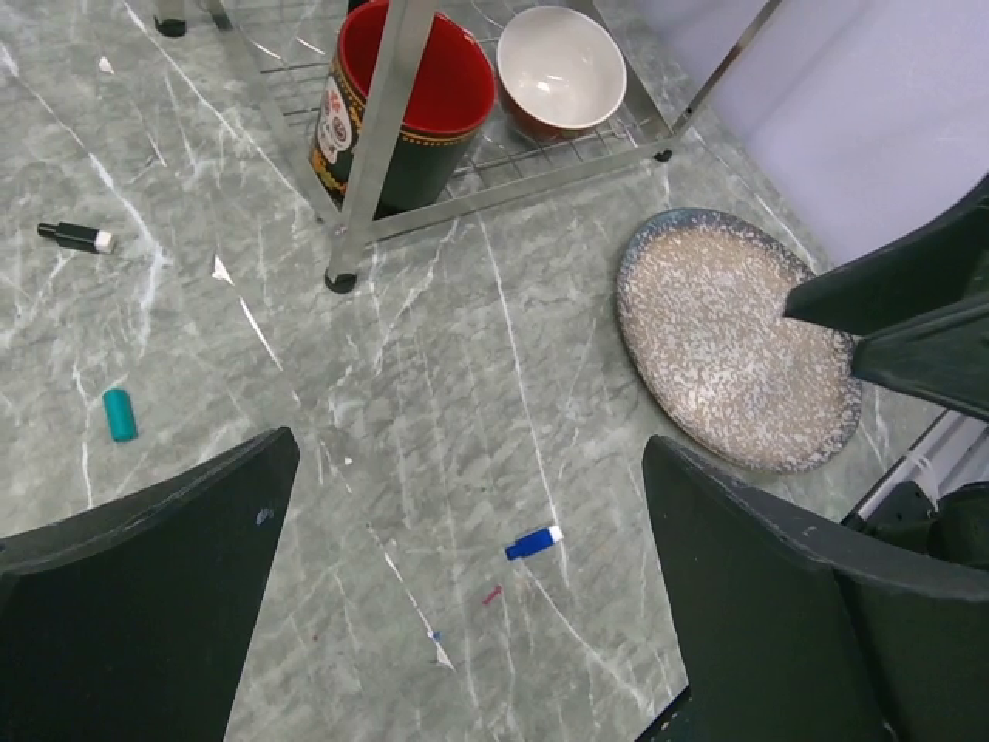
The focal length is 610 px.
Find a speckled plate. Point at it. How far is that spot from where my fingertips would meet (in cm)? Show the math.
Where the fingertips would meet: pixel (468, 447), depth ≈ 14.9 cm
Speckled plate: pixel (757, 382), depth ≈ 55.2 cm
Ahead = object depth − fingertip depth = 55.2 − 14.9 = 40.3 cm
Right of the fingertips ≈ 24.9 cm
Down from the fingertips ≈ -1.1 cm
Distance = √(ahead² + right² + down²) = √(40.3² + 24.9² + (-1.1)²) = 47.4 cm
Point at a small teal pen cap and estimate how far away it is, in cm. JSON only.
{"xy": [118, 408], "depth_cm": 35.8}
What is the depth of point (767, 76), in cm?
70.5
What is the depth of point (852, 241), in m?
0.71
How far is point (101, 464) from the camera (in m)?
0.35
